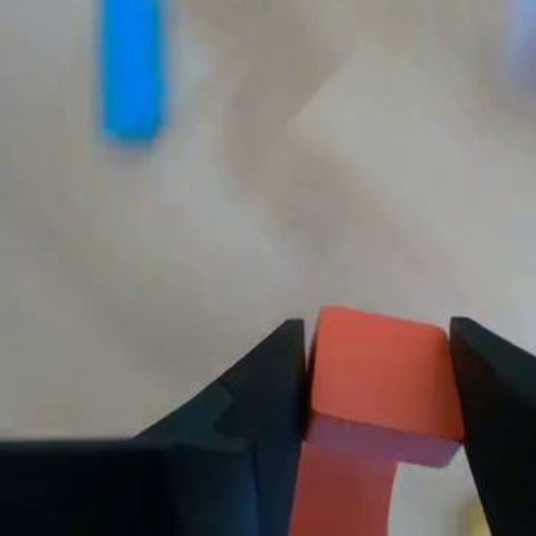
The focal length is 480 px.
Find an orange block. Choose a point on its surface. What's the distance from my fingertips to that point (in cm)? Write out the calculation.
Where the fingertips would meet: pixel (377, 347), depth ≈ 10.9 cm
Orange block: pixel (386, 411), depth ≈ 9.2 cm
Forward = object depth − fingertip depth = 9.2 − 10.9 = -1.7 cm
Right of the fingertips ≈ 0.0 cm
Down from the fingertips ≈ 0.9 cm
Distance = √(forward² + right² + down²) = √((-1.7)² + 0.0² + 0.9²) = 1.9 cm
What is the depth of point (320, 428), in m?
0.092
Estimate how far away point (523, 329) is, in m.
0.234
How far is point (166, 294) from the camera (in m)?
0.237
